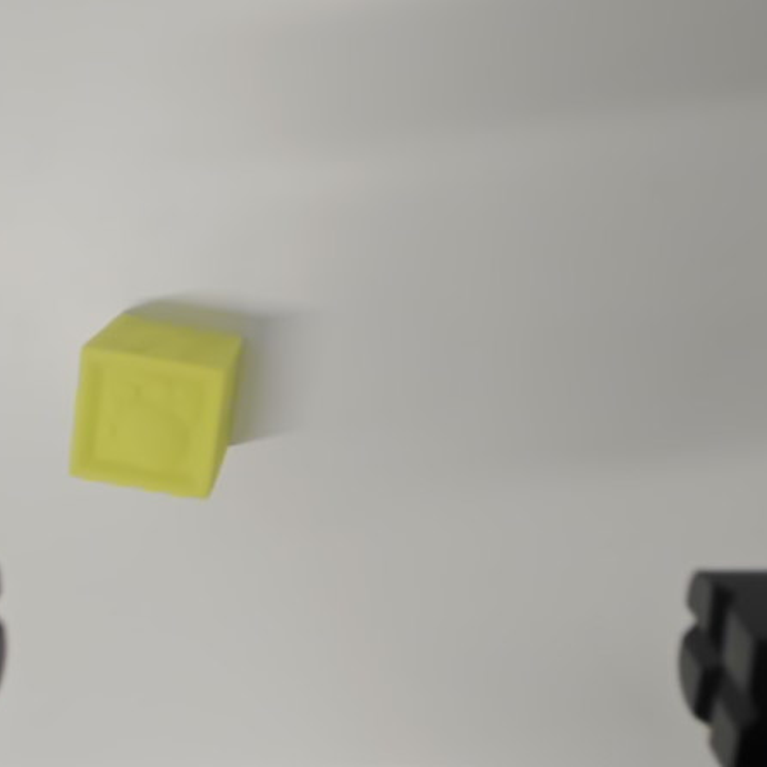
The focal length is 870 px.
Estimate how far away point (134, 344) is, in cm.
34.0
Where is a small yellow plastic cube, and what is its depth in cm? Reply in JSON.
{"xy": [155, 406], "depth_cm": 33.1}
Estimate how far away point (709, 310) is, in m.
0.366
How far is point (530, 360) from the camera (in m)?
0.374
